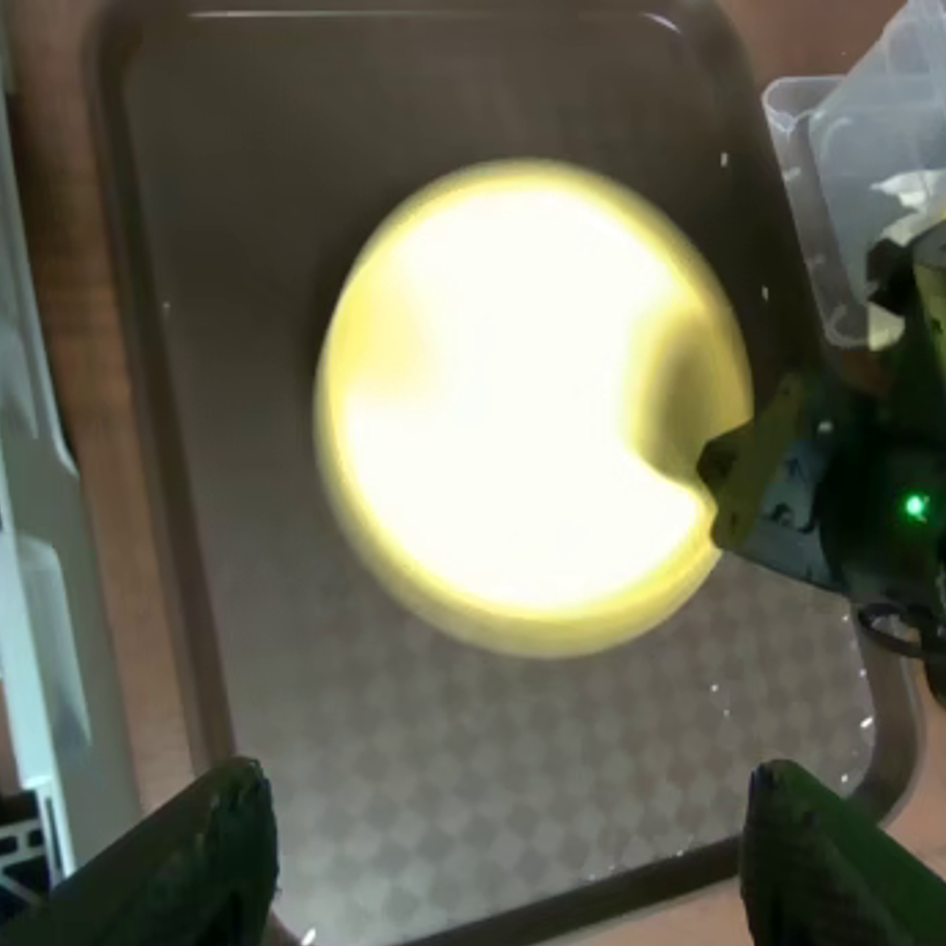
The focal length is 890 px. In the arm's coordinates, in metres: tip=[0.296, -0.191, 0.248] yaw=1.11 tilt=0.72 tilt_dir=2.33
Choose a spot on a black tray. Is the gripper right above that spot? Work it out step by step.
Black tray: at (475, 769)
Where the gripper would land: (293, 721)
Offset right in the picture: about 0.071 m
Offset up in the picture: about -0.019 m
Picture right, in the arm's axes = (cos(yaw), sin(yaw)) = (cos(1.11), sin(1.11)) = (0.445, 0.896)
Picture up, in the arm's axes = (-sin(yaw), cos(yaw)) = (-0.896, 0.445)
Move = offset right * picture right + offset up * picture up = 0.071 * (0.445, 0.896) + (-0.019) * (-0.896, 0.445) = (0.049, 0.055) m
Target = tip + move = (0.296, -0.191) + (0.049, 0.055) = (0.345, -0.136) m
Length of the move = sqrt(0.049^2 + 0.055^2) = 0.074 m
Lined up (within 0.02 m)? 0.074 >= 0.02, so no
